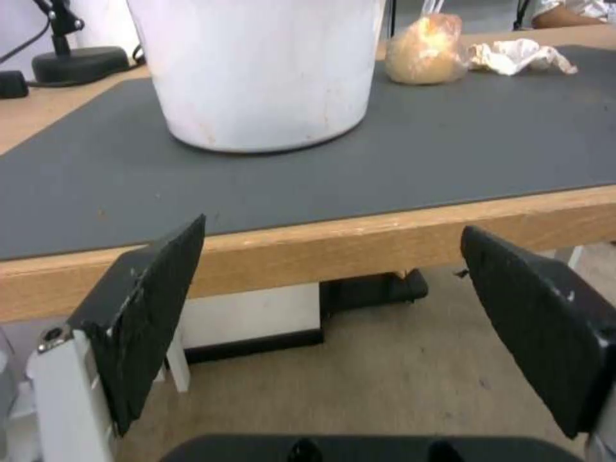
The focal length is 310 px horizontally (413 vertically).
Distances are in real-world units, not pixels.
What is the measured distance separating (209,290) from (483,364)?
1.10 metres

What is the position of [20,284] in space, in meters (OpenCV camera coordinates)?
(-0.141, 0.020, 0.152)

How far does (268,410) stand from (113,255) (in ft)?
2.90

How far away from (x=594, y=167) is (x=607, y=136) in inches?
2.29

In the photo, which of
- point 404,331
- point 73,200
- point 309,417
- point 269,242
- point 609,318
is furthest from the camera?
point 404,331

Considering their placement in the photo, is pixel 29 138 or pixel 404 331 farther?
pixel 404 331

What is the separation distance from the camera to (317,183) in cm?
19.8

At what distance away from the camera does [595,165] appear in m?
0.20

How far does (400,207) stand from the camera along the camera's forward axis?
175mm

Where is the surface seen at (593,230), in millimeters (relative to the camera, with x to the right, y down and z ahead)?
(166, 0, 179)

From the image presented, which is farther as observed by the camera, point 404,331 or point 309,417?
point 404,331

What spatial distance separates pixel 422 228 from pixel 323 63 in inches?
4.09

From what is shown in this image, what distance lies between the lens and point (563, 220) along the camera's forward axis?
0.571ft

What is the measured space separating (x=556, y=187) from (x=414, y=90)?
19.9 cm

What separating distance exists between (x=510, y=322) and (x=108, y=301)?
112 mm

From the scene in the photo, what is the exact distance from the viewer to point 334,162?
0.22 meters

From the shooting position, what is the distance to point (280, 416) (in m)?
0.93

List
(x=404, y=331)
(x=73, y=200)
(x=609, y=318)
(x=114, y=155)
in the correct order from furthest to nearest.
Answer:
1. (x=404, y=331)
2. (x=114, y=155)
3. (x=73, y=200)
4. (x=609, y=318)

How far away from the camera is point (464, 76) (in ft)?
1.26

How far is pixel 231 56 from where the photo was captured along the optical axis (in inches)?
7.62

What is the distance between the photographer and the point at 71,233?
16.8cm

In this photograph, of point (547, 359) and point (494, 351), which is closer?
point (547, 359)

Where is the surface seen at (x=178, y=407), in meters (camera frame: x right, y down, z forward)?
(-0.401, 0.416, 0.966)
